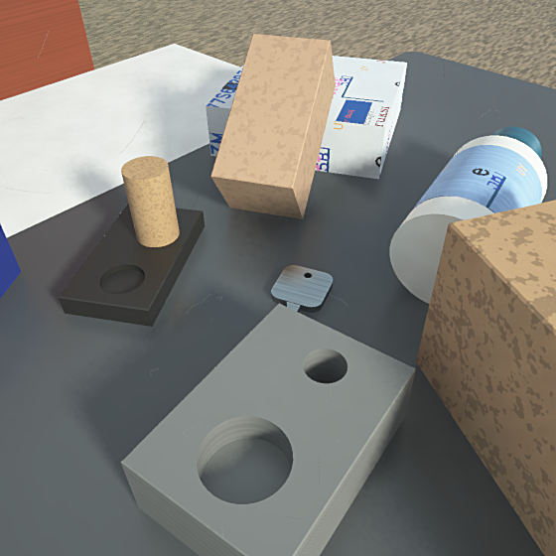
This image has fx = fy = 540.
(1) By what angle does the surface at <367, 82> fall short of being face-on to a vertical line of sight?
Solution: Approx. 0 deg.
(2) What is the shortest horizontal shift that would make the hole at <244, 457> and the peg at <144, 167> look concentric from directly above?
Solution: Approx. 6 inches.
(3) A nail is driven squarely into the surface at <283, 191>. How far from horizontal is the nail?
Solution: Approx. 31 deg.
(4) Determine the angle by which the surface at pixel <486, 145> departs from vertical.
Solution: Approx. 73 deg.
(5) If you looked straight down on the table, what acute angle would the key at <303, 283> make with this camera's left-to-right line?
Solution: Approx. 67 deg.
